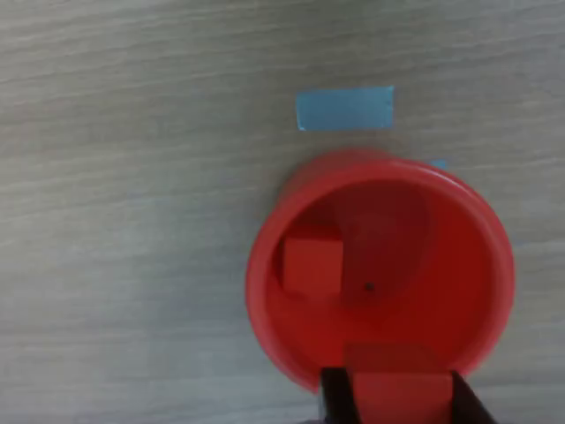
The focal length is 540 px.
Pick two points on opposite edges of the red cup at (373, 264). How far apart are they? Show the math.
Real size ≈ 9.3 cm
Opposite edges: (246, 279), (510, 250)
Size in the image = √((510 - 246)² + (279 - 250)²) = 266 px
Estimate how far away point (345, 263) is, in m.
0.265
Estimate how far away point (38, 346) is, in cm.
28.1
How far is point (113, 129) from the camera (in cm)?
24.8
